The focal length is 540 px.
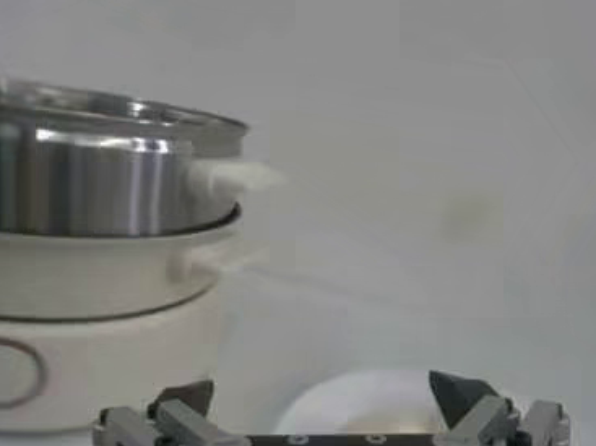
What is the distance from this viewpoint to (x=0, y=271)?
0.30 meters

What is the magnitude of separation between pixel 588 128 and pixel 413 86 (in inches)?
8.16

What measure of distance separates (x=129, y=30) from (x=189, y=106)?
0.14 metres

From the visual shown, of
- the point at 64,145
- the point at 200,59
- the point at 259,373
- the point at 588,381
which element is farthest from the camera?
the point at 200,59

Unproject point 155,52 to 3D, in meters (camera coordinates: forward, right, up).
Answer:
(0.766, -0.200, 0.237)

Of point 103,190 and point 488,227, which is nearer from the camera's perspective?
point 103,190

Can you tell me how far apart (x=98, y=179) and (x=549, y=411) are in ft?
0.84

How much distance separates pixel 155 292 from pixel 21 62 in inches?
24.94

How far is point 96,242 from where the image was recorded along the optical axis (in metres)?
0.32

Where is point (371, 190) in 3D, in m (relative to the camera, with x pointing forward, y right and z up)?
(0.694, 0.094, 0.041)

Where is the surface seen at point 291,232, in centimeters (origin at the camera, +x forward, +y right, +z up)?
(72.8, -0.9, -1.4)

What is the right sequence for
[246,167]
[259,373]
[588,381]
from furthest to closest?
[588,381]
[259,373]
[246,167]

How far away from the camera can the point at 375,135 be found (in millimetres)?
691

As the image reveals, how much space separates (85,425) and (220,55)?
21.17 inches

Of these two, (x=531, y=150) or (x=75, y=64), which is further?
(x=75, y=64)

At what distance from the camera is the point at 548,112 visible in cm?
62.7

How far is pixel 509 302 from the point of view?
662 mm

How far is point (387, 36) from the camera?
682mm

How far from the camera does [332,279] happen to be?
719 mm

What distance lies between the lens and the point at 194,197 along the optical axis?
0.35 metres

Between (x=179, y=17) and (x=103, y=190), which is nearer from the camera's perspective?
(x=103, y=190)

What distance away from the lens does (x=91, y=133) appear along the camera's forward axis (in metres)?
0.30

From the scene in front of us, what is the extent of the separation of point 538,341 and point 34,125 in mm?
611
